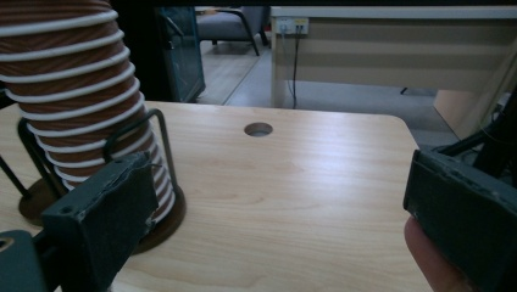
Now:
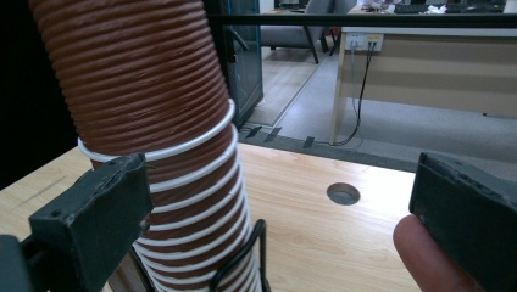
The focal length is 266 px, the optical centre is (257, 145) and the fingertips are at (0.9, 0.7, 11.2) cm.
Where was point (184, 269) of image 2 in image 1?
[74, 132]
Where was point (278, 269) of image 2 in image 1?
[195, 185]
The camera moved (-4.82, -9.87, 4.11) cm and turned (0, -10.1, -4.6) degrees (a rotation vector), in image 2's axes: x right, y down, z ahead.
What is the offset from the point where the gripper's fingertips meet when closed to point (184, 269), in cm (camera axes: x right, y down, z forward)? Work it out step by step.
In image 1: (74, 132)
Lens distortion: small
Corrected for the turn = (74, 132) rotated by (0, 10.1, 4.6) degrees = (138, 122)
Shift in y = 122 - 269 = -147 px
Pixels from centre = 122 - 145 = -23 px
Depth = (focal length · move down - pixels from centre · move ahead) / shift = (266 · (-9.87) - (-23) · 4.11) / (-147) = (-2625.42 - (-94.53)) / (-147) = -2530.89 / (-147) = 17.2 cm
Right of the camera = (x - centre x) · depth / focal length = (184 - 257) · 17.2 / 266 = -4.7 cm
Down from the camera = (y - centre y) · depth / focal length = (269 - 145) · 17.2 / 266 = 8.0 cm
From the fingertips = (right, down, depth) - fingertips = (-4.7, 8.0, 17.2) - (0.9, 0.7, 11.2) = (-5.6, 7.3, 6.0) cm
Between the fingers? no
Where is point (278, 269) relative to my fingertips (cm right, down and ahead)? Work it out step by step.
In image 1: (195, 185)
Lens distortion: small
Corrected for the turn = (195, 185) rotated by (0, 10.1, 4.6) degrees = (240, 181)
Shift in y = 181 - 269 = -88 px
Pixels from centre = 181 - 145 = 36 px
Depth = (focal length · move down - pixels from centre · move ahead) / shift = (266 · (-9.87) - 36 · 4.11) / (-88) = (-2625.42 - 147.96) / (-88) = -2773.38 / (-88) = 31.5 cm
Right of the camera = (x - centre x) · depth / focal length = (278 - 257) · 31.5 / 266 = 2.5 cm
Down from the camera = (y - centre y) · depth / focal length = (269 - 145) · 31.5 / 266 = 14.7 cm
From the fingertips = (right, down, depth) - fingertips = (2.5, 14.7, 31.5) - (0.9, 0.7, 11.2) = (1.6, 14.0, 20.3) cm
Between the fingers? no
